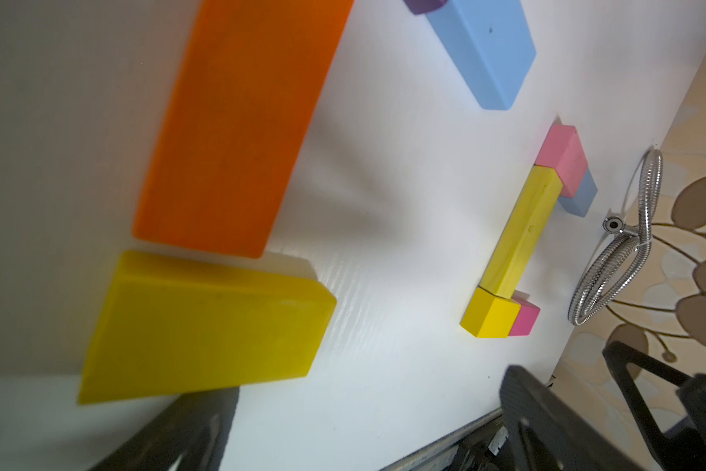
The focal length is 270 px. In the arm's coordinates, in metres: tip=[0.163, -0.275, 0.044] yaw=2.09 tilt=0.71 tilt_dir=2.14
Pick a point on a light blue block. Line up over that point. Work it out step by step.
Light blue block: at (481, 27)
Spot straight below the gripper: (323, 327)
Error right in the image ≈ 0.064 m
Error up in the image ≈ 0.103 m
Image right, in the arm's axes = (cos(yaw), sin(yaw)) = (cos(2.09), sin(2.09)) = (-0.496, 0.868)
Image up, in the arm's axes = (-sin(yaw), cos(yaw)) = (-0.868, -0.496)
Move = error right × image right + error up × image up = 0.064 × (-0.496, 0.868) + 0.103 × (-0.868, -0.496) = (-0.121, 0.004) m
New position = tip + move = (0.163, -0.275) + (-0.121, 0.004) = (0.042, -0.271) m
Distance to move = √((-0.121)² + 0.004²) = 0.121 m
Already lined up (within 0.02 m)? 0.121 ≥ 0.02, so no
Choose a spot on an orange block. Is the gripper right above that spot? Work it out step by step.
Orange block: at (265, 36)
Spot straight below the gripper: (323, 327)
Error right in the image ≈ -0.012 m
Error up in the image ≈ 0.096 m
Image right, in the arm's axes = (cos(yaw), sin(yaw)) = (cos(2.09), sin(2.09)) = (-0.496, 0.868)
Image up, in the arm's axes = (-sin(yaw), cos(yaw)) = (-0.868, -0.496)
Move = error right × image right + error up × image up = -0.012 × (-0.496, 0.868) + 0.096 × (-0.868, -0.496) = (-0.077, -0.058) m
New position = tip + move = (0.163, -0.275) + (-0.077, -0.058) = (0.086, -0.333) m
Distance to move = √((-0.077)² + (-0.058)²) = 0.096 m
Lined up (within 0.02 m)? 0.096 ≥ 0.02, so no
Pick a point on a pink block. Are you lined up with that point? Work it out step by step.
Pink block: at (560, 155)
Spot straight below the gripper: (323, 327)
Error right in the image ≈ 0.175 m
Error up in the image ≈ 0.046 m
Image right, in the arm's axes = (cos(yaw), sin(yaw)) = (cos(2.09), sin(2.09)) = (-0.496, 0.868)
Image up, in the arm's axes = (-sin(yaw), cos(yaw)) = (-0.868, -0.496)
Move = error right × image right + error up × image up = 0.175 × (-0.496, 0.868) + 0.046 × (-0.868, -0.496) = (-0.127, 0.129) m
New position = tip + move = (0.163, -0.275) + (-0.127, 0.129) = (0.036, -0.146) m
Distance to move = √((-0.127)² + 0.129²) = 0.181 m
Lined up (within 0.02 m)? 0.181 ≥ 0.02, so no
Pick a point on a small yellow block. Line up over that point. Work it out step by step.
Small yellow block: at (492, 312)
Spot straight below the gripper: (323, 327)
Error right in the image ≈ 0.120 m
Error up in the image ≈ -0.049 m (measured parallel to the ground, though from here the point appears above the landing spot)
Image right, in the arm's axes = (cos(yaw), sin(yaw)) = (cos(2.09), sin(2.09)) = (-0.496, 0.868)
Image up, in the arm's axes = (-sin(yaw), cos(yaw)) = (-0.868, -0.496)
Move = error right × image right + error up × image up = 0.120 × (-0.496, 0.868) + (-0.049) × (-0.868, -0.496) = (-0.017, 0.128) m
New position = tip + move = (0.163, -0.275) + (-0.017, 0.128) = (0.146, -0.147) m
Distance to move = √((-0.017)² + 0.128²) = 0.129 m
Already lined up (within 0.02 m)? 0.129 ≥ 0.02, so no
